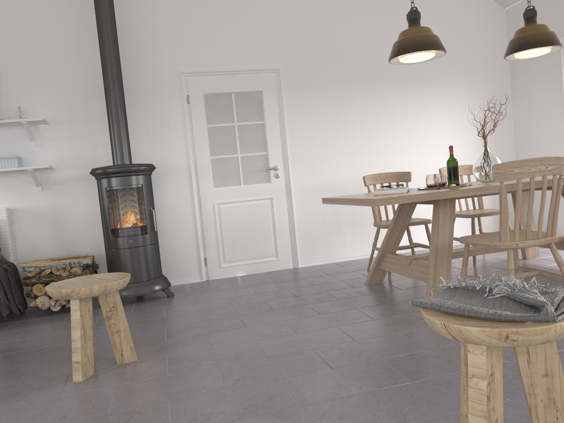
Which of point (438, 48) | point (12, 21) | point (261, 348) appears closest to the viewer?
point (261, 348)

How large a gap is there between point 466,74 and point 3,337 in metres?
5.18

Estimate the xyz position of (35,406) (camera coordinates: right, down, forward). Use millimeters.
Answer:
(-1122, 886, 2223)

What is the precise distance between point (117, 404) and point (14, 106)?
11.0 ft

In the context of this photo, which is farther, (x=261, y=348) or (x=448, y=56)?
(x=448, y=56)

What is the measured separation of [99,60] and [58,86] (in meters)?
0.44

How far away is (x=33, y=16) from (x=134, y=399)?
3.79m

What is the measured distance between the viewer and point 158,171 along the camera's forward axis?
15.6 ft

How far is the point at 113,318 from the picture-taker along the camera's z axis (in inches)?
105

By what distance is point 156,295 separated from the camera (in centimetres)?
441

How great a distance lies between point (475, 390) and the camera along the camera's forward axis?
1.35 metres

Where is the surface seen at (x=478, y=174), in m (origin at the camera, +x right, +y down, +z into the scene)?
(1.48, -0.28, 3.67)

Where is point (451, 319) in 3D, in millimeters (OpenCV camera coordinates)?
(481, 306, 1387)

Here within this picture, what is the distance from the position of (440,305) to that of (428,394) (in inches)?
26.8

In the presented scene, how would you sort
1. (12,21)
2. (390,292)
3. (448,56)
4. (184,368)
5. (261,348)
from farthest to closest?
(448,56)
(12,21)
(390,292)
(261,348)
(184,368)

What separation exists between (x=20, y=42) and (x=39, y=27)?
8.6 inches

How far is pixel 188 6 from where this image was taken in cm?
476

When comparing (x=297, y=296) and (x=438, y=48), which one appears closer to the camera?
(x=438, y=48)

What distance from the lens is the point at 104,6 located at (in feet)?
13.6

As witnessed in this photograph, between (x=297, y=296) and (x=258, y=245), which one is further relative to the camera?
(x=258, y=245)

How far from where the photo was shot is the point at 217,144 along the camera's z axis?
4.90m

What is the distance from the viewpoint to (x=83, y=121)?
15.0 feet

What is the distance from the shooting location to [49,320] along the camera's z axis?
3.86 metres
